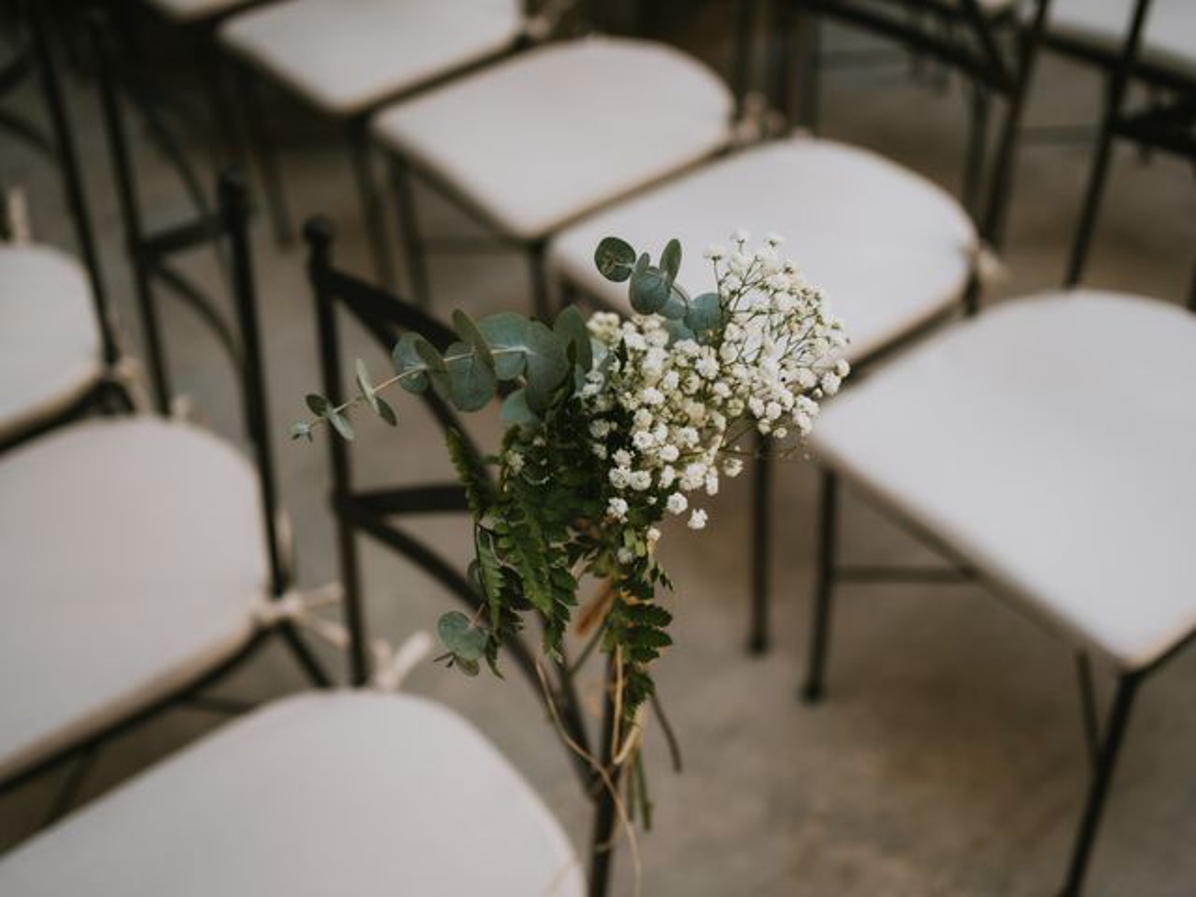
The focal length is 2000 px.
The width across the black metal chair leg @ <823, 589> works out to 2 cm.
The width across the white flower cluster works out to 12 cm.
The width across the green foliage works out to 18 cm.
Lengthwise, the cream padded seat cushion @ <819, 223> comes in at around 40 cm.
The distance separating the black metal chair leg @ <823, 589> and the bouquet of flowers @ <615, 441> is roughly 83 cm.
